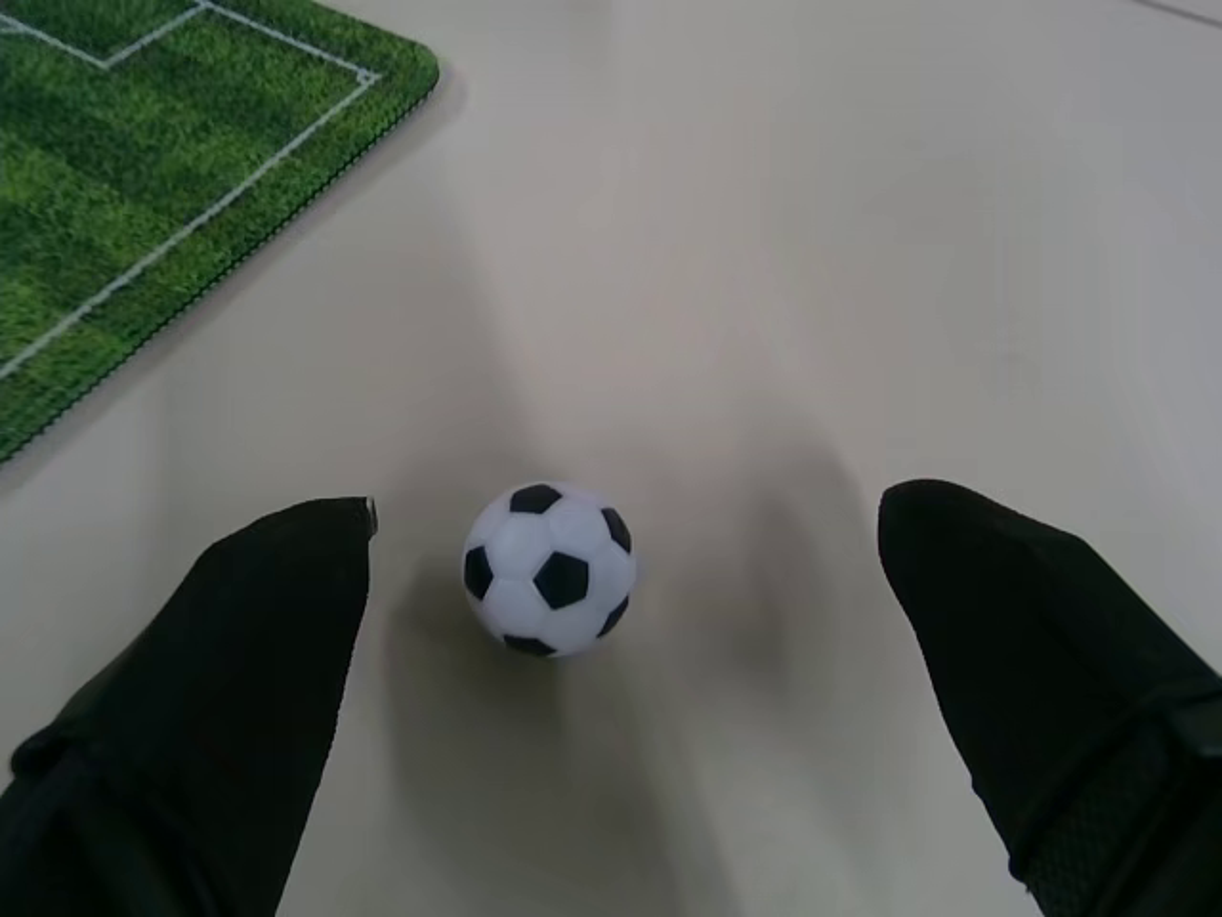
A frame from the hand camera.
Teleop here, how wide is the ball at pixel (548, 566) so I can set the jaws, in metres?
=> Around 0.023 m across.
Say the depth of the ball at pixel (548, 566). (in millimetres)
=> About 96 mm from the camera.
